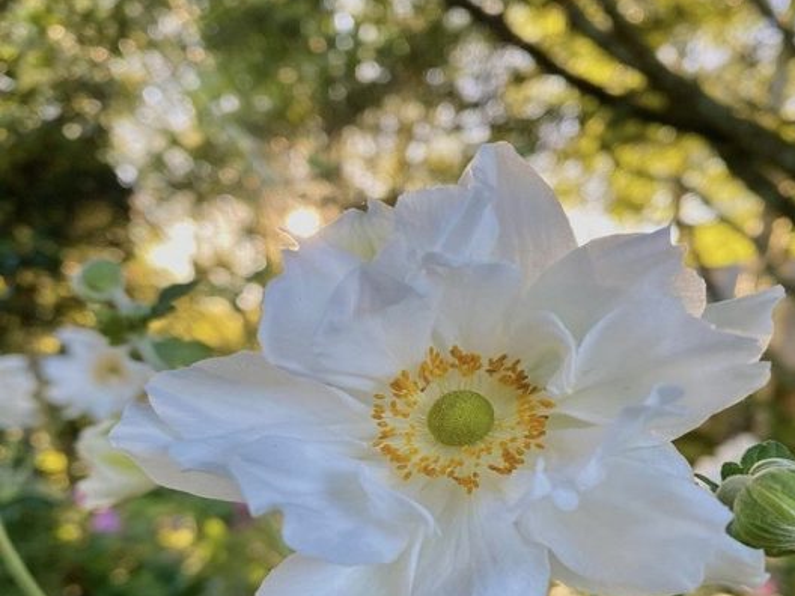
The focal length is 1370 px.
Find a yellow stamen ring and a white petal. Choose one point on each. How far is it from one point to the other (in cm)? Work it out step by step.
Yellow stamen ring: pixel (461, 417), depth ≈ 17.8 cm
White petal: pixel (637, 529), depth ≈ 16.1 cm
Difference in the image plane ≈ 2.4 cm
Depth difference = 17.8 - 16.1 = 1.7 cm
Straight-line distance = √(difference in the image plane² + depth difference²) = √(2.4² + 1.7²) = 2.9 cm
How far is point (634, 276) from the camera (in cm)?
16.3
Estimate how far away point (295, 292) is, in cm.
16.3
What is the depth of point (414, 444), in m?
0.18
